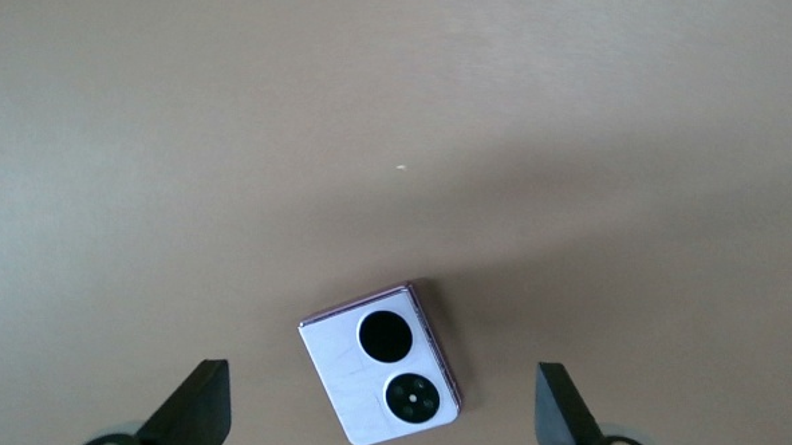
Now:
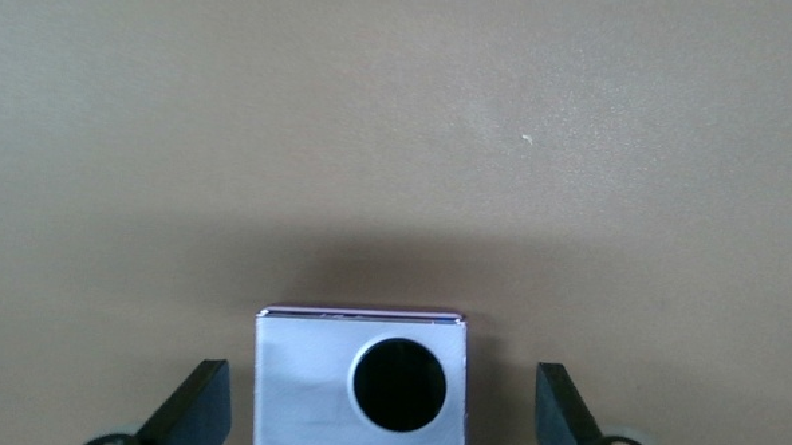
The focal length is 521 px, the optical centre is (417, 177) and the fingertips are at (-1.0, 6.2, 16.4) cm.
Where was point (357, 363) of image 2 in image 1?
[359, 333]
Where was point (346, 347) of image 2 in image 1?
[349, 327]
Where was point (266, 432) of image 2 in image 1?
[330, 387]
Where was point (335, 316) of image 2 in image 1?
[337, 313]
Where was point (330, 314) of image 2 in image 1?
[333, 313]
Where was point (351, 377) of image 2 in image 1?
[359, 342]
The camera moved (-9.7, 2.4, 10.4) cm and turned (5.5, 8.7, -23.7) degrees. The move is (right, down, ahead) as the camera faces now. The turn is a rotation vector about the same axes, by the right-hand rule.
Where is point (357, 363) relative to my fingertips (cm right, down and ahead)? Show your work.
Match in image 1: (359, 333)
Lens distortion: small
With the camera's turn undone = (359, 333) rotated by (-5.5, -8.7, 23.7) degrees = (202, 339)
Parallax in x = 202 − 357 = -155 px
Pixels from centre = 202 − 417 = -215 px
Depth = (focal length × move right − pixels from centre × move ahead) / parallax = (521 × (-9.7) − (-215) × 10.4) / (-155) = (-5053.7 − (-2236)) / (-155) = -2817.7 / (-155) = 18.2 cm
Right of the camera = (x − centre x) × depth / focal length = (357 − 417) × 18.2 / 521 = -2.1 cm
Down from the camera = (y − centre y) × depth / focal length = (363 − 177) × 18.2 / 521 = 6.5 cm
Offset = (right, down, depth) − fingertips = (-2.1, 6.5, 18.2) − (-1.0, 6.2, 16.4) = (-1.1, 0.3, 1.8) cm
Between the fingers? no
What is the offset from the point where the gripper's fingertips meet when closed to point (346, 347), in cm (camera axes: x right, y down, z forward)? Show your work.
Match in image 1: (349, 327)
Lens distortion: small
With the camera's turn undone = (349, 327) rotated by (-5.5, -8.7, 23.7) degrees = (195, 329)
Parallax in x = 195 − 346 = -151 px
Pixels from centre = 195 − 417 = -222 px
Depth = (focal length × move right − pixels from centre × move ahead) / parallax = (521 × (-9.7) − (-222) × 10.4) / (-151) = (-5053.7 − (-2308.8)) / (-151) = -2744.9 / (-151) = 18.2 cm
Right of the camera = (x − centre x) × depth / focal length = (346 − 417) × 18.2 / 521 = -2.5 cm
Down from the camera = (y − centre y) × depth / focal length = (347 − 177) × 18.2 / 521 = 5.9 cm
Offset = (right, down, depth) − fingertips = (-2.5, 5.9, 18.2) − (-1.0, 6.2, 16.4) = (-1.5, -0.3, 1.8) cm
Between the fingers? no
